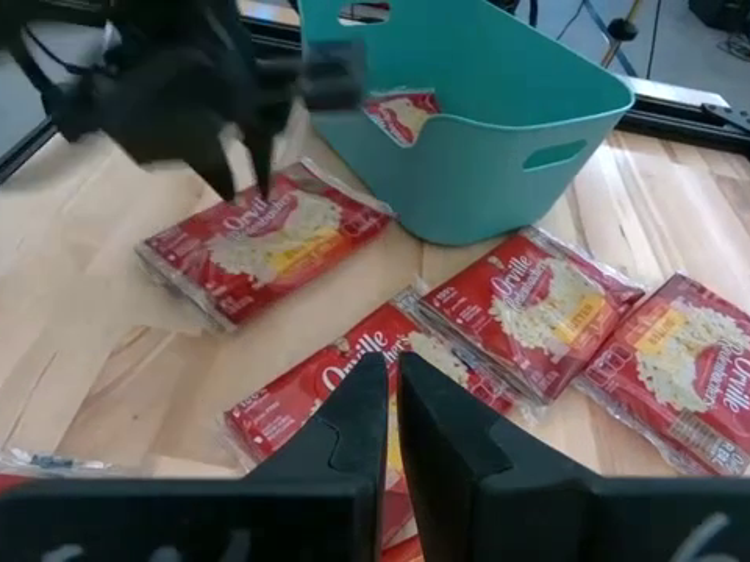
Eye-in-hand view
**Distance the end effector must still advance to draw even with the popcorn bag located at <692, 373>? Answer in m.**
0.194 m.

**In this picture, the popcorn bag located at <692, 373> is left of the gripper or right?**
Right.

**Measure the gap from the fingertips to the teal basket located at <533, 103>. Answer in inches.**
17.2 in.

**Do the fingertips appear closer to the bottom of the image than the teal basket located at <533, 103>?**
Yes.

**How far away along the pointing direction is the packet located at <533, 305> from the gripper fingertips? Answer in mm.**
233 mm.

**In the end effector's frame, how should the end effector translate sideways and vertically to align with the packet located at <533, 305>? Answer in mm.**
Right 120 mm, down 83 mm.

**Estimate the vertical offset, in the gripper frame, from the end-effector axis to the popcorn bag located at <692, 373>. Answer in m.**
Down 0.115 m.

